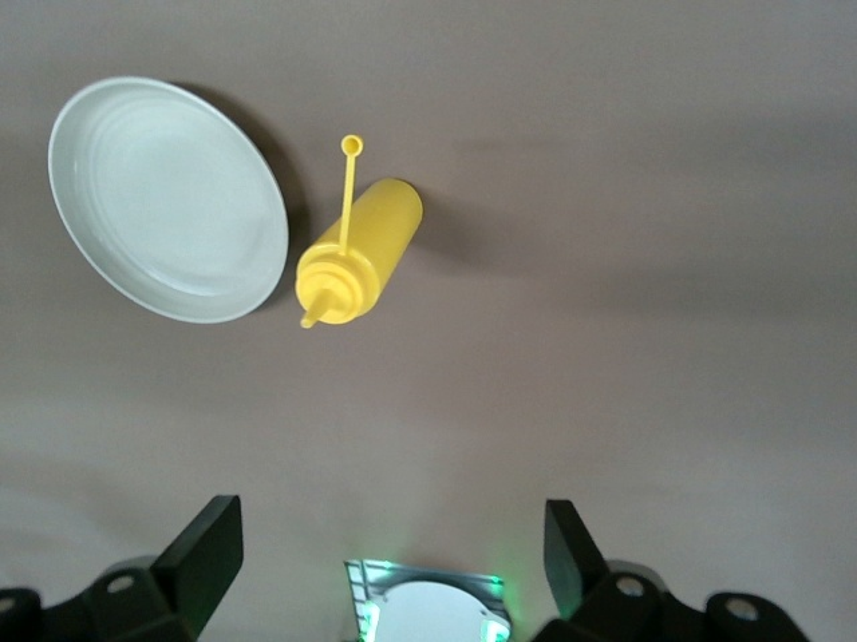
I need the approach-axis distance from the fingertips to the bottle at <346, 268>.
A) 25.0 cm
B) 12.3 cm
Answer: B
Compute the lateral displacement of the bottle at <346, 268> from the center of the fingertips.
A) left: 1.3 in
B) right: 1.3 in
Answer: A
